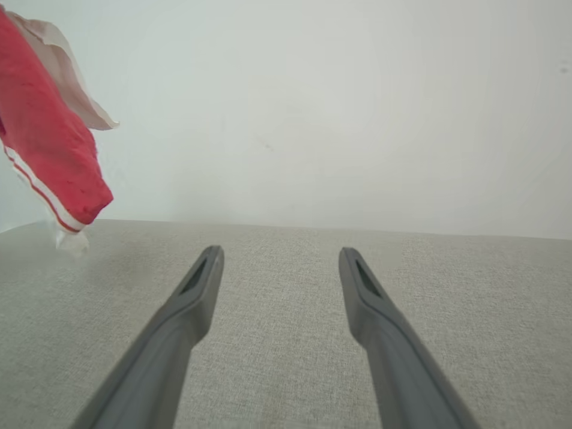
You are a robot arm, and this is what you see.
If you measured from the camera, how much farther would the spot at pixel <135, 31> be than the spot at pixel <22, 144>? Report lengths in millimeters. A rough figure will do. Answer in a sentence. It's 376 mm farther away.
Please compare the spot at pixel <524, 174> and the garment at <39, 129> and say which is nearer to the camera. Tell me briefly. The garment at <39, 129>, by the look of it.
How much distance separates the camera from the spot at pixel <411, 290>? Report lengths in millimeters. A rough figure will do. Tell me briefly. Looks like 276 mm.
